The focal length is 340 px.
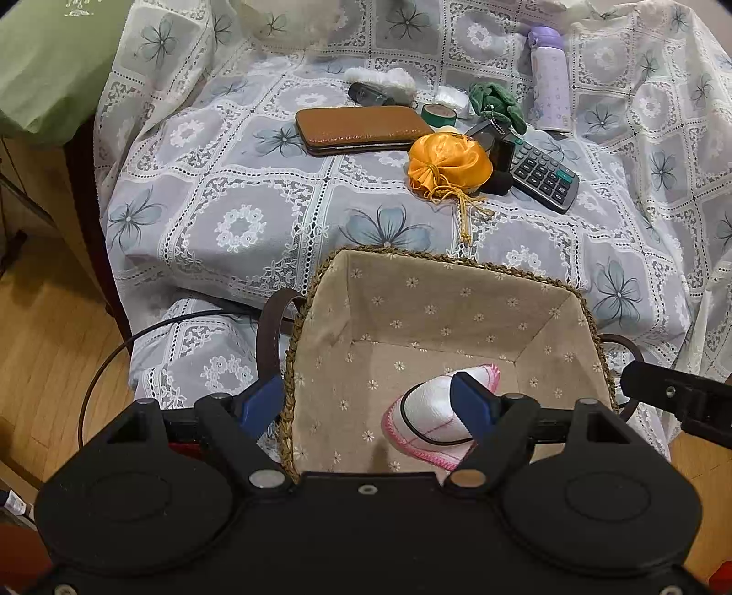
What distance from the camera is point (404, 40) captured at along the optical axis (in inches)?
16.90

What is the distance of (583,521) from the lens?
0.039m

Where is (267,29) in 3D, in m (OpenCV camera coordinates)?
(-0.171, -0.456, 0.429)

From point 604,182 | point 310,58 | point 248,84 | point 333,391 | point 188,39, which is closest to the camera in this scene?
point 333,391

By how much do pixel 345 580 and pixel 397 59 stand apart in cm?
61.2

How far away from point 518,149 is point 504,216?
0.496 feet

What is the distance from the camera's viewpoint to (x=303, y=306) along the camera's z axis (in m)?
0.209

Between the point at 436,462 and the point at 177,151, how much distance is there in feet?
1.252

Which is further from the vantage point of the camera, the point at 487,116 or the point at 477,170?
the point at 487,116

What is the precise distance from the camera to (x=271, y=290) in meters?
0.262

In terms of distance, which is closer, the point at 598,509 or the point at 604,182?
the point at 598,509

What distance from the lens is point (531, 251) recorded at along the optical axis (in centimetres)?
27.0

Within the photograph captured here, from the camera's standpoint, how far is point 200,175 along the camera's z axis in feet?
0.920

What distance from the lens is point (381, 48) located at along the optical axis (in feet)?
1.485

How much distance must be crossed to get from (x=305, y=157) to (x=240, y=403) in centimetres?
27.0

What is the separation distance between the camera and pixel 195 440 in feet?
0.267

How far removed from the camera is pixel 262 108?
1.189 ft

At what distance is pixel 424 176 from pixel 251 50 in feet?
1.485

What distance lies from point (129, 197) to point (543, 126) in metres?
0.565

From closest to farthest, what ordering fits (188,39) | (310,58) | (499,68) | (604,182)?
(188,39), (604,182), (499,68), (310,58)

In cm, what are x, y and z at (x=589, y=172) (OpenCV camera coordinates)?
(31.7, -18.0, 39.0)

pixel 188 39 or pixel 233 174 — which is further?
pixel 188 39

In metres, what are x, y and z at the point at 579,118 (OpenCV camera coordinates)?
(0.367, -0.312, 0.447)
